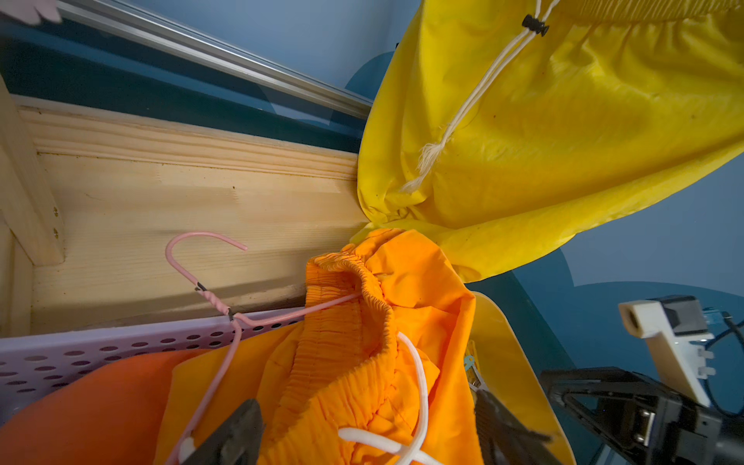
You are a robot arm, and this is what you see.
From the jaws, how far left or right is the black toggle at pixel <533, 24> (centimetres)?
right 15.4 cm
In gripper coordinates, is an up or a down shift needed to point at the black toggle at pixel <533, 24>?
up
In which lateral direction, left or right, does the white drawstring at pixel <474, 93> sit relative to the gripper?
right
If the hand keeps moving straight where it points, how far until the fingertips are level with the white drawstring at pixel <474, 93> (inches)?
roughly 10.5 in
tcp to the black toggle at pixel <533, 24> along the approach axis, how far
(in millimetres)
roughly 242 mm
